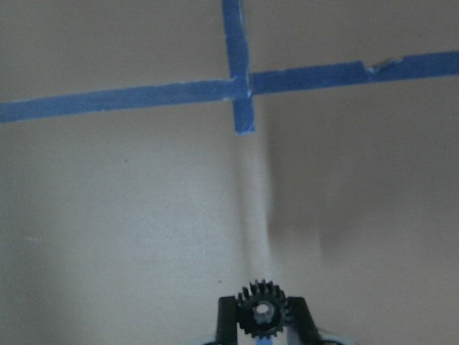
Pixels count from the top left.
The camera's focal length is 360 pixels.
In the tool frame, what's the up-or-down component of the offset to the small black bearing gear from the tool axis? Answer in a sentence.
In the wrist camera image, the vertical offset of the small black bearing gear from the gripper's pointing line is 1.3cm up.
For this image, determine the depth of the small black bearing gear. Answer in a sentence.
In this image, the depth of the small black bearing gear is roughly 14.7cm.
